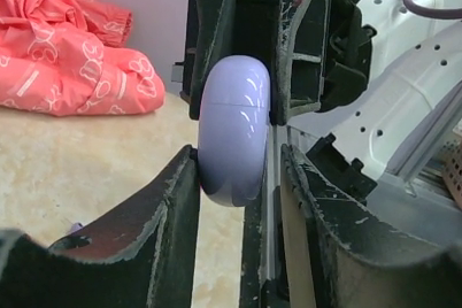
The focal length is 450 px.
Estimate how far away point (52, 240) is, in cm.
43.8
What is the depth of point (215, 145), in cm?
12.7
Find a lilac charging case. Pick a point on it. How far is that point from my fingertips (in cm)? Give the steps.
Where the fingertips would meet: at (240, 155), depth ≈ 14.9 cm
Lilac charging case: at (236, 97), depth ≈ 12.9 cm
Ahead = object depth − fingertip depth = 12.9 − 14.9 = -2.0 cm
Right of the fingertips ≈ -0.1 cm
Down from the fingertips ≈ -1.9 cm
Straight-line distance = √(ahead² + right² + down²) = √((-2.0)² + (-0.1)² + (-1.9)²) = 2.8 cm
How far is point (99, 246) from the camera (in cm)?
6.9
